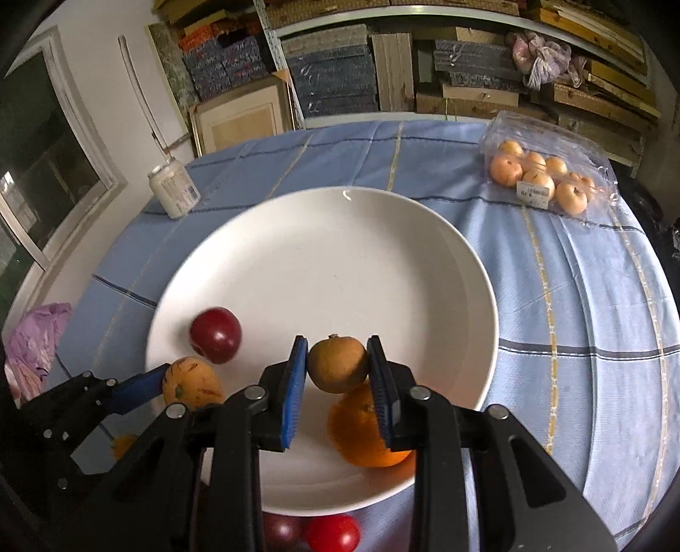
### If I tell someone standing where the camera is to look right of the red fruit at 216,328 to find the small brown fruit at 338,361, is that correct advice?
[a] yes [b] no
[a] yes

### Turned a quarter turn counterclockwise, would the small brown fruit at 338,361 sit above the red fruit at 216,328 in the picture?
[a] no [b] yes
[b] yes

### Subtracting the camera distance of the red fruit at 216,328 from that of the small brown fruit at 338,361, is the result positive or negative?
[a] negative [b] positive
[a] negative

